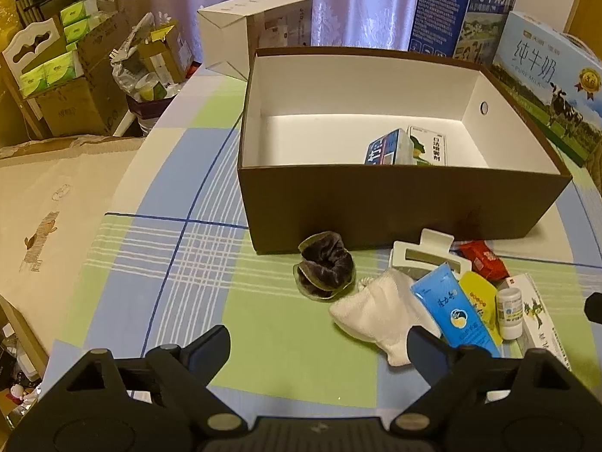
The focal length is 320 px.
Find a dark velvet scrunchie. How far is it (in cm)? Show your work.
Pixel: (325, 272)
Endpoints: (295, 280), (351, 255)
Span in the image = √((351 - 295)² + (280 - 255)²) = 61 px
True span ≈ 5.9 cm
Depth = focal length · true span / span in the image = 320 · 5.9 / 61 = 31.0 cm
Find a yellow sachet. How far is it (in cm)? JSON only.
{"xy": [481, 299], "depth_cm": 29.2}
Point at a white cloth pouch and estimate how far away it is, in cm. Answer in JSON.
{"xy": [379, 310], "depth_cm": 25.1}
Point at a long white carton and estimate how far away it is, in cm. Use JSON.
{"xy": [539, 319], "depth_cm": 28.0}
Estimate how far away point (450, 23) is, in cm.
39.6
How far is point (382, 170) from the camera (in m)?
0.248
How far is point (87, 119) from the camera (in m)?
0.831
